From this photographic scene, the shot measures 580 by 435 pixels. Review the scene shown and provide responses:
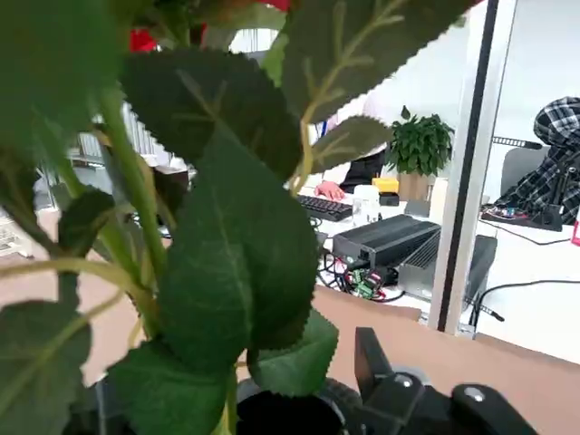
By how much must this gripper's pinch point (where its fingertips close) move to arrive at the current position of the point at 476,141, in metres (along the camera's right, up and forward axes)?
(0.227, 0.146, 0.259)

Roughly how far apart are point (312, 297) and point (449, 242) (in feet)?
1.407

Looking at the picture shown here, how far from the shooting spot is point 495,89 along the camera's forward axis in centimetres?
39.2

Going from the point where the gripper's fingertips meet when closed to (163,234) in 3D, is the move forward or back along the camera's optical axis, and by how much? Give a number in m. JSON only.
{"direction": "forward", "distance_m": 0.140}

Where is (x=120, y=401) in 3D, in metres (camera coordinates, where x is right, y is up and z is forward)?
(-0.043, -0.045, 0.088)

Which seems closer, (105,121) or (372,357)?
(105,121)

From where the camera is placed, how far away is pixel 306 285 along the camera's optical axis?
8.8 centimetres

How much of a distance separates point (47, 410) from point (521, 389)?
0.489 meters

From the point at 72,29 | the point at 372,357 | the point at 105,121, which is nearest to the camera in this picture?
the point at 72,29

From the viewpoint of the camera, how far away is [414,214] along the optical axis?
1083mm

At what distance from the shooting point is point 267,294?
0.084m

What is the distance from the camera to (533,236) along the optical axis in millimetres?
890

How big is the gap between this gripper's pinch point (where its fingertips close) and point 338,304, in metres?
0.453

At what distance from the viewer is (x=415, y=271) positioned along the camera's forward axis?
61.9 cm

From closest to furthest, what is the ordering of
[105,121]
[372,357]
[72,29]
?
[72,29], [105,121], [372,357]

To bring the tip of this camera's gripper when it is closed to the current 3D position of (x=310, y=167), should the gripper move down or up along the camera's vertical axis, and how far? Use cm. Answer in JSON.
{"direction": "up", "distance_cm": 7.0}

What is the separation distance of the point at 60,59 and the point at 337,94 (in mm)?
73

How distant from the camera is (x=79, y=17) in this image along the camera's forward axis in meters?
0.072

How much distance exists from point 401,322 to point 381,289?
124 mm

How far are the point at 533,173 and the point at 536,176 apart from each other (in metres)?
0.028

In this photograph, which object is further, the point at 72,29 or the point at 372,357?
the point at 372,357

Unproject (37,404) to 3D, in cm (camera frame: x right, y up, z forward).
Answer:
(-6.5, -4.7, 9.0)

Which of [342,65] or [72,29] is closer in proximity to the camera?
[72,29]

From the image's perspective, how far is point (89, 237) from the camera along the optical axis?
97 millimetres

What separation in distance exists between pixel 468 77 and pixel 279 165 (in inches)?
15.21

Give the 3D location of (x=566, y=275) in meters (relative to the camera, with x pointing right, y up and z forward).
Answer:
(0.548, -0.105, 0.693)

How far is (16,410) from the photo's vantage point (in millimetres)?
86
